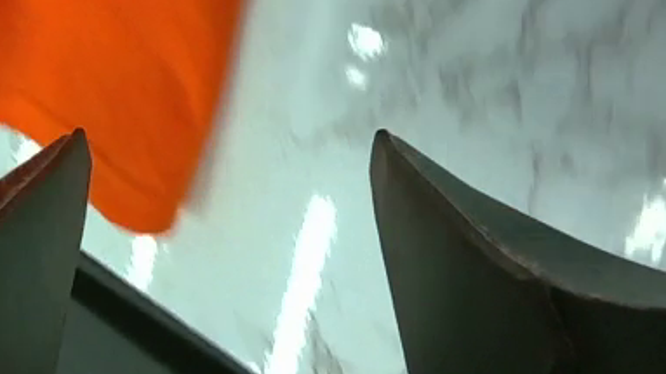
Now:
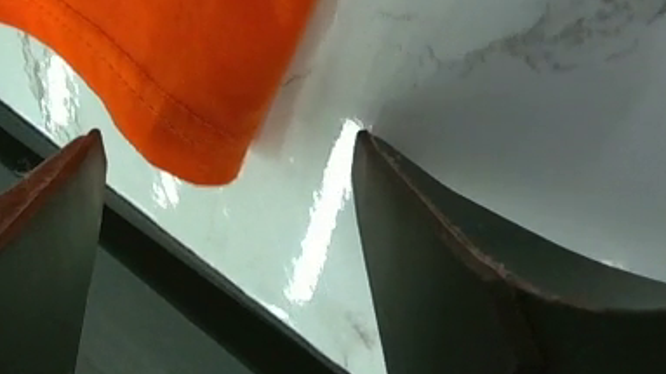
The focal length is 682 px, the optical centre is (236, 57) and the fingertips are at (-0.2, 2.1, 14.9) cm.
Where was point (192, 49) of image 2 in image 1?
[136, 143]
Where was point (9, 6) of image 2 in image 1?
[4, 110]
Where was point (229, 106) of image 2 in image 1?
[164, 180]
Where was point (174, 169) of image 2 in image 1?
[127, 223]
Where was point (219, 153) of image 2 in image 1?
[158, 211]
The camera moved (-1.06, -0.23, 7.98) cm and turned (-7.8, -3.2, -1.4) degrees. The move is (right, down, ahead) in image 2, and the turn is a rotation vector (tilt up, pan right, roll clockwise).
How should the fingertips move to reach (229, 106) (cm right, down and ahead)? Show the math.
Match in image 1: (164, 180)
Lens distortion: small
Without the rotation = (164, 180) rotated by (7.8, 3.2, 1.4) degrees = (201, 84)
Disparity in x = 201 - 229 = -28 px
Pixels from centre = 201 - 236 = -35 px
Depth = (focal length × move right - pixels from centre × move ahead) / disparity = (682 × (-1.06) - (-35) × 7.98) / (-28) = (-722.92 - (-279.3)) / (-28) = -443.62 / (-28) = 15.8 cm
Right of the camera = (x - centre x) × depth / focal length = (229 - 236) × 15.8 / 682 = -0.2 cm
Down from the camera = (y - centre y) × depth / focal length = (106 - 57) × 15.8 / 682 = 1.1 cm
From the fingertips = (right, down, depth) - fingertips = (-0.2, 1.1, 15.8) - (-0.2, 2.1, 14.9) = (0.0, -1.0, 0.9) cm
Would closing now pinch that exact spot? maybe
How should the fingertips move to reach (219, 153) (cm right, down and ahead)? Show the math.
Match in image 1: (158, 211)
Lens distortion: small
Without the rotation = (158, 211) rotated by (7.8, 3.2, 1.4) degrees = (195, 114)
Disparity in y = 114 - 153 = -39 px
Pixels from centre = 114 - 57 = 57 px
Depth = (focal length × move down - pixels from centre × move ahead) / disparity = (682 × (-0.23) - 57 × 7.98) / (-39) = (-156.86 - 454.86) / (-39) = -611.72 / (-39) = 15.7 cm
Right of the camera = (x - centre x) × depth / focal length = (219 - 236) × 15.7 / 682 = -0.4 cm
Down from the camera = (y - centre y) × depth / focal length = (153 - 57) × 15.7 / 682 = 2.2 cm
From the fingertips = (right, down, depth) - fingertips = (-0.4, 2.2, 15.7) - (-0.2, 2.1, 14.9) = (-0.2, 0.1, 0.8) cm
Would closing now pinch that exact spot? yes
